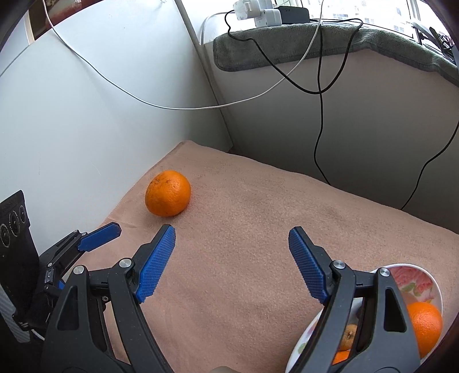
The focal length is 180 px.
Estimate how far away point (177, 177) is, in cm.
24.6
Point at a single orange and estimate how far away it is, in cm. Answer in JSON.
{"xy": [168, 193], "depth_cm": 23.0}
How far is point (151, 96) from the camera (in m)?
0.295
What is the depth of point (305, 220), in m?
0.192
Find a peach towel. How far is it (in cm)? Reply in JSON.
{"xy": [244, 273], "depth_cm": 17.6}
